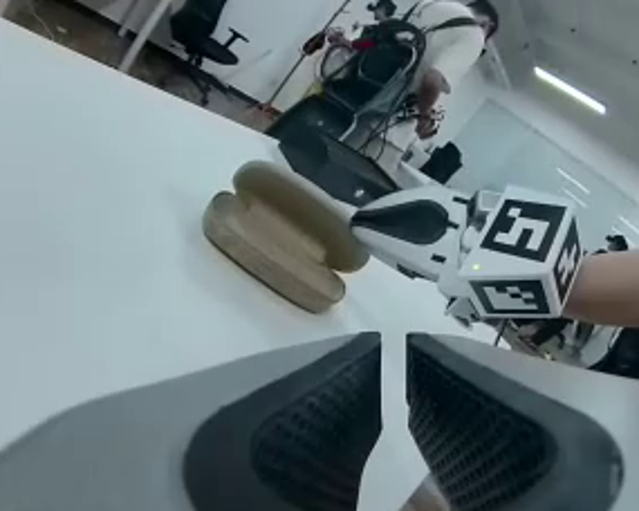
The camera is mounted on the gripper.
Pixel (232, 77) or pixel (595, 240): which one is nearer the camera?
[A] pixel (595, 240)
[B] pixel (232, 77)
[B] pixel (232, 77)
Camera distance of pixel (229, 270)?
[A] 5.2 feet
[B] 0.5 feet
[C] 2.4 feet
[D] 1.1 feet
[D] 1.1 feet
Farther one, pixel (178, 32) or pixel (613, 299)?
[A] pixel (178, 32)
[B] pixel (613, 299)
[A] pixel (178, 32)
